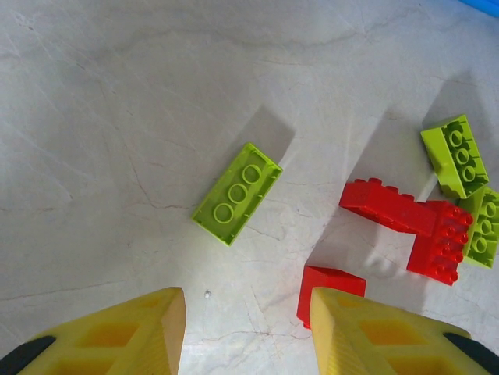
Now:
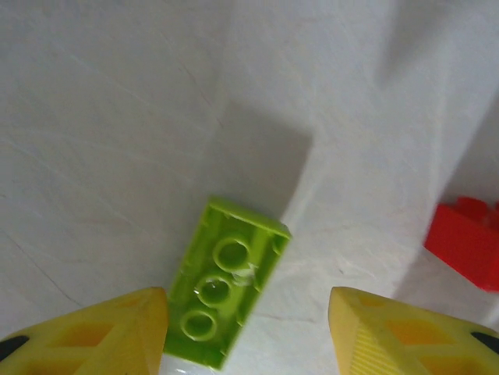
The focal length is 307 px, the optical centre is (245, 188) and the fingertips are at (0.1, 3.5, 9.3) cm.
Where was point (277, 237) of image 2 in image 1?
[276, 170]
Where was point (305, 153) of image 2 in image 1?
[290, 139]
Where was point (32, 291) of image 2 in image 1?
[119, 177]
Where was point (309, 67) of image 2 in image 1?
[297, 102]
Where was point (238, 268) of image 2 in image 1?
[253, 183]
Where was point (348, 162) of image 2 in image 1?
[308, 150]
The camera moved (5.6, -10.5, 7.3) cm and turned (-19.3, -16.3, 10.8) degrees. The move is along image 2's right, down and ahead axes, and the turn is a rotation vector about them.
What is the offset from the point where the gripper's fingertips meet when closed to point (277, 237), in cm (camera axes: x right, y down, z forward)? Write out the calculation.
In image 1: (276, 170)
Lens distortion: small
Without the rotation = (276, 170) rotated by (19.3, 16.3, -10.8) degrees = (361, 38)
Shift in y = 38 - 237 = -199 px
Pixels from centre = 38 - 188 = -150 px
Depth = (focal length * move down - pixels from centre * move ahead) / shift = (307 * (-10.5) - (-150) * 7.3) / (-199) = (-3223.5 - (-1095)) / (-199) = -2128.5 / (-199) = 10.7 cm
Right of the camera = (x - centre x) * depth / focal length = (277 - 245) * 10.7 / 307 = 1.1 cm
Down from the camera = (y - centre y) * depth / focal length = (237 - 188) * 10.7 / 307 = 1.7 cm
Offset = (right, down, depth) - fingertips = (1.1, 1.7, 10.7) - (0.1, 3.5, 9.3) = (1.0, -1.8, 1.4) cm
Between the fingers? no
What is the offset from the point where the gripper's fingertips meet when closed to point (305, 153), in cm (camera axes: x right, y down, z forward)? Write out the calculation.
In image 1: (290, 139)
Lens distortion: small
Without the rotation = (290, 139) rotated by (19.3, 16.3, -10.8) degrees = (375, -8)
Shift in y = -8 - 153 = -161 px
Pixels from centre = -8 - 188 = -196 px
Depth = (focal length * move down - pixels from centre * move ahead) / shift = (307 * (-10.5) - (-196) * 7.3) / (-161) = (-3223.5 - (-1430.8)) / (-161) = -1792.7 / (-161) = 11.1 cm
Right of the camera = (x - centre x) * depth / focal length = (305 - 245) * 11.1 / 307 = 2.2 cm
Down from the camera = (y - centre y) * depth / focal length = (153 - 188) * 11.1 / 307 = -1.3 cm
Offset = (right, down, depth) - fingertips = (2.2, -1.3, 11.1) - (0.1, 3.5, 9.3) = (2.1, -4.8, 1.8) cm
Between the fingers? no
